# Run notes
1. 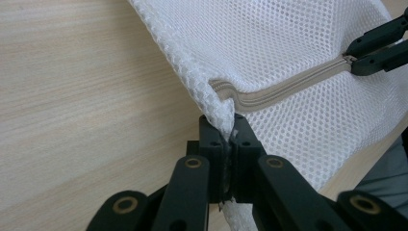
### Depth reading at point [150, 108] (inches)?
~5.1 inches.

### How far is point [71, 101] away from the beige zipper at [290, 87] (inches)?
~5.7 inches.

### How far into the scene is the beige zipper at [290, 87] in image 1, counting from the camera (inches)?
~6.1 inches.

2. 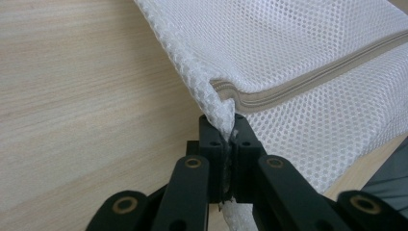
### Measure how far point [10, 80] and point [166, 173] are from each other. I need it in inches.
~3.6 inches.

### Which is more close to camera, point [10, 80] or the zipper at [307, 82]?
Point [10, 80].

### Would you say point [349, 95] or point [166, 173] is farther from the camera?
Point [349, 95].

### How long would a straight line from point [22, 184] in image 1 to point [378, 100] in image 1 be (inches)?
~10.5 inches.

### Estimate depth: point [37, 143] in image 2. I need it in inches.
~3.9 inches.

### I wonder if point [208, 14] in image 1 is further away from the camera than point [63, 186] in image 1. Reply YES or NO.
YES.

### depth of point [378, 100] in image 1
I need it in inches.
~7.5 inches.

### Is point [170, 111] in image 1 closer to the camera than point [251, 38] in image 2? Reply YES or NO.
YES.

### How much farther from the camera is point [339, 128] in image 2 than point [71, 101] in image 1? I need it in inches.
1.6 inches.

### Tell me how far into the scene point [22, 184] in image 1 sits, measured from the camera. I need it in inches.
~3.7 inches.

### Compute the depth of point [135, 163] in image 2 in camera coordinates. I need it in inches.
~4.5 inches.

